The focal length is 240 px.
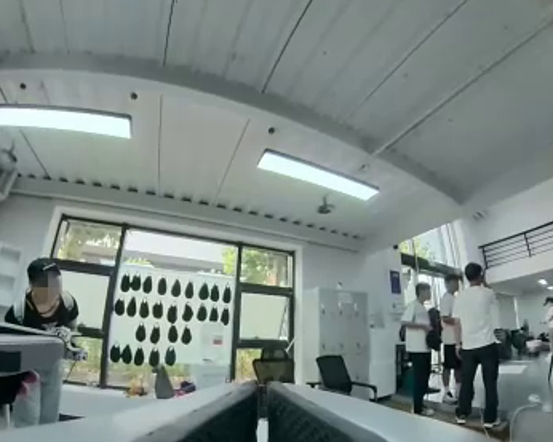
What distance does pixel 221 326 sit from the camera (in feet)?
8.393

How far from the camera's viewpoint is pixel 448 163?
234.7 centimetres

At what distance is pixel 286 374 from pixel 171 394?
55.48 inches

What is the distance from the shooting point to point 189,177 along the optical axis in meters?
2.729

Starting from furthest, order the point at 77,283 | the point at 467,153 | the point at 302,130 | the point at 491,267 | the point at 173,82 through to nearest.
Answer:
the point at 491,267 > the point at 77,283 > the point at 467,153 > the point at 302,130 > the point at 173,82

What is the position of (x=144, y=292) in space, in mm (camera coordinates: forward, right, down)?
(2828, -1754, 906)

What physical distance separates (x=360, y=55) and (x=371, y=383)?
3767 mm

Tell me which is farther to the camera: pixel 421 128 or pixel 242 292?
pixel 242 292

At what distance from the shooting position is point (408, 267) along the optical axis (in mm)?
4945

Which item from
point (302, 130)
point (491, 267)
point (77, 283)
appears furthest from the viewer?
point (491, 267)

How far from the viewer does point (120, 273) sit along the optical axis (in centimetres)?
279.2

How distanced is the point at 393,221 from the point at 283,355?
2.580 m

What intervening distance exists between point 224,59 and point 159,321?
2.948 meters

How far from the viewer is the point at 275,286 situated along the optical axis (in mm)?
3653

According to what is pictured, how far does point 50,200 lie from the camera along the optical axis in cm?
248.2

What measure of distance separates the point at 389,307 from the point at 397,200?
2.217 meters

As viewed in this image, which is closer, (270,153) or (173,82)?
(173,82)

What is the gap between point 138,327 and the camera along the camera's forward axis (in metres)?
2.608

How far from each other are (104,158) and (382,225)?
392.9 centimetres

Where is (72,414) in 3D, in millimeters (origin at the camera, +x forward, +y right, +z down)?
(1573, -2246, 1995)

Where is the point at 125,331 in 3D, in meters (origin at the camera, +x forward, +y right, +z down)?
(2.524, -1.937, 1.343)

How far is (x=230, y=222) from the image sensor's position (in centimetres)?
331.5

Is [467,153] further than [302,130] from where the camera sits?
Yes
